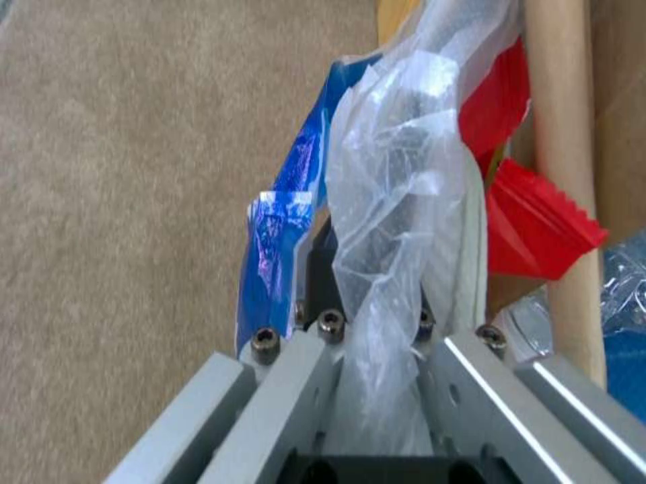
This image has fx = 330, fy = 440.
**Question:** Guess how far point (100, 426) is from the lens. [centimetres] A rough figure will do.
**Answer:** approx. 32 centimetres

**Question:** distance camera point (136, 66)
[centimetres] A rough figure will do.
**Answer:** approx. 47 centimetres

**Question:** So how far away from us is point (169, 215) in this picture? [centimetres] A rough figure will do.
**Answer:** approx. 41 centimetres

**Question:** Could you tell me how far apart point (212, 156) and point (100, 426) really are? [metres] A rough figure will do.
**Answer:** approx. 0.27 metres

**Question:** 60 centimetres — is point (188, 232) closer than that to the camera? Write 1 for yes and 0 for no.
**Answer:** 1

